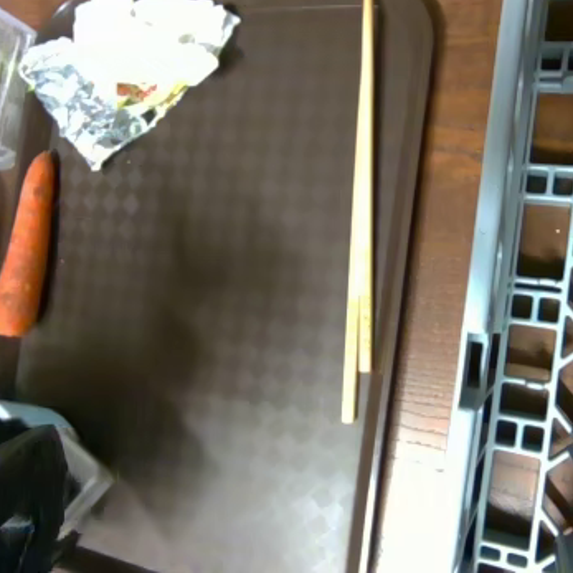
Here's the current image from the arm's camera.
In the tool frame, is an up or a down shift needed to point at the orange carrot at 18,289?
down
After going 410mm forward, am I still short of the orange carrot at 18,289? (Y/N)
N
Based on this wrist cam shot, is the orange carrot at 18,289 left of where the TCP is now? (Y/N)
Y
